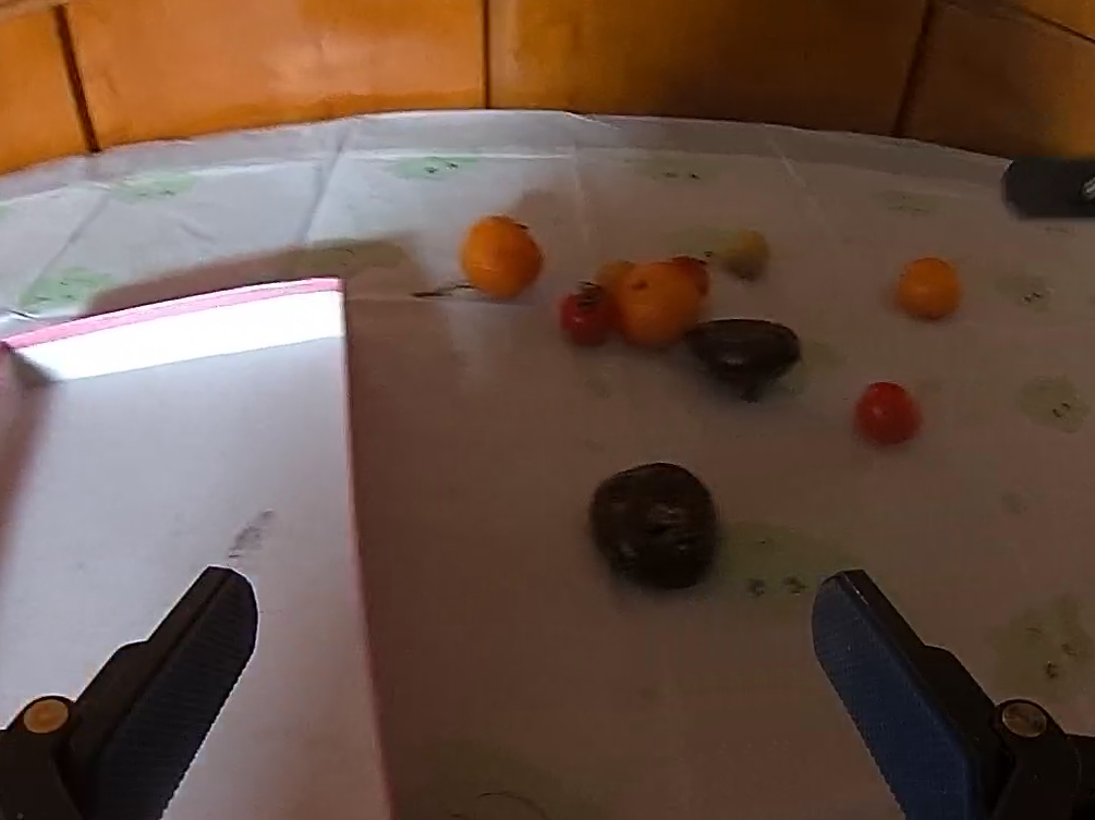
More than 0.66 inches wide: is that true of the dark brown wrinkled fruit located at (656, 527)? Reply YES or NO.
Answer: YES
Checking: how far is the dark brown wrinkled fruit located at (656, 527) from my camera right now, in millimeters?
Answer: approx. 209 millimeters
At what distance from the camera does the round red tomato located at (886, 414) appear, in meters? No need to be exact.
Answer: approx. 0.26 meters
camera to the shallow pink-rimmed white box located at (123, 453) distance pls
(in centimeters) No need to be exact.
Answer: approx. 24 centimeters
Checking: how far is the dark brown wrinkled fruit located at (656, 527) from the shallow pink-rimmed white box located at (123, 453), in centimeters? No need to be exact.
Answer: approx. 22 centimeters
